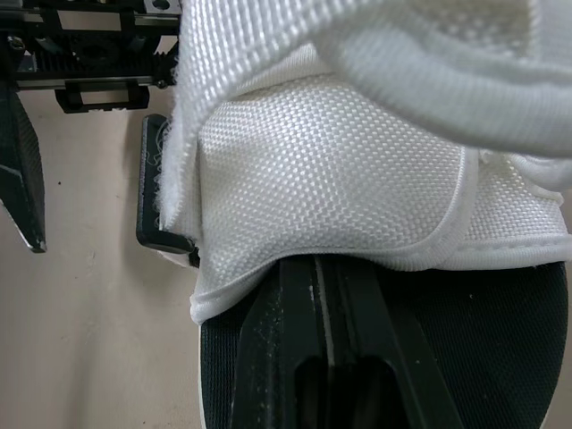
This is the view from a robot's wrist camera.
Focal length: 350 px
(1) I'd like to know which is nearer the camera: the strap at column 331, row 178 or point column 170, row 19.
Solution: The strap at column 331, row 178
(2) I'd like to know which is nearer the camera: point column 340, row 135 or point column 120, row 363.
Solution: Point column 340, row 135
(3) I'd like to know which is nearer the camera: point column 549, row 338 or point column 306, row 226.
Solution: Point column 306, row 226
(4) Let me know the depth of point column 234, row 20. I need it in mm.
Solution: 61 mm
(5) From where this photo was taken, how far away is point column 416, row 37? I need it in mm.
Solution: 68 mm
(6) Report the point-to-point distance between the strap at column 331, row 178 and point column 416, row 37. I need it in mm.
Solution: 32 mm
